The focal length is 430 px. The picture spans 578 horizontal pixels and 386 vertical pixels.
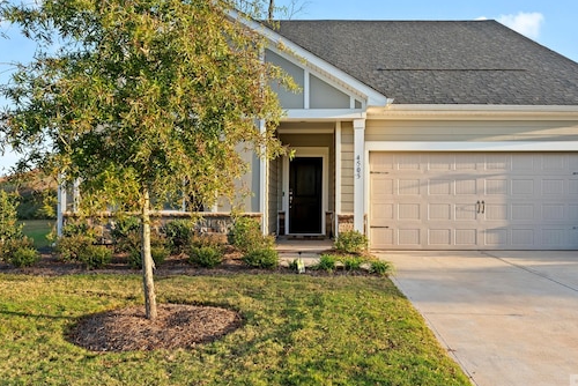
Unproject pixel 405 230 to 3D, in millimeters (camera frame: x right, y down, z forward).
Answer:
(2449, 789, 8914)

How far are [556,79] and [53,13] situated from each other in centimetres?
990

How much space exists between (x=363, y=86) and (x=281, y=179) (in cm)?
403

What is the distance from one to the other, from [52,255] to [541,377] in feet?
25.4

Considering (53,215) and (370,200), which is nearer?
(53,215)

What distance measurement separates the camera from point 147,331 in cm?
391

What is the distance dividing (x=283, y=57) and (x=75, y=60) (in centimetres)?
530

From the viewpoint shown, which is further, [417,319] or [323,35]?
[323,35]

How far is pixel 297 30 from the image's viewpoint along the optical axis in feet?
39.7

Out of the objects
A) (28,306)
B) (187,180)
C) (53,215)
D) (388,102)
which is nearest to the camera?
(53,215)

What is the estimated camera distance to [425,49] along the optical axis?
10.9m

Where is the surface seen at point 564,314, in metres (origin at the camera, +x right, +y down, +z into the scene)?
(2.87, 1.27, 4.29)

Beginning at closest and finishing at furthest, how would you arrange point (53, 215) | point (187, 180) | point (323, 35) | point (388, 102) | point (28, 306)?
point (53, 215), point (187, 180), point (28, 306), point (388, 102), point (323, 35)

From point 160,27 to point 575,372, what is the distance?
13.2 feet

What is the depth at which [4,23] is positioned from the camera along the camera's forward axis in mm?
3850

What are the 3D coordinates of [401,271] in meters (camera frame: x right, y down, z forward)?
(1.79, 1.24, 6.72)

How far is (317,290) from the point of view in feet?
17.5

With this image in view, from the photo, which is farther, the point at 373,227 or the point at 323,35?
the point at 323,35

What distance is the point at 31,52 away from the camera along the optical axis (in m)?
3.84

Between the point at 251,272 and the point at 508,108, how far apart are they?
6.01 meters

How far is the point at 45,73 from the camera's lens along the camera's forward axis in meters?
3.41

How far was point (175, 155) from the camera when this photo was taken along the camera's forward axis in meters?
3.36

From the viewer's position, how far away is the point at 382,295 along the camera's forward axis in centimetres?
507
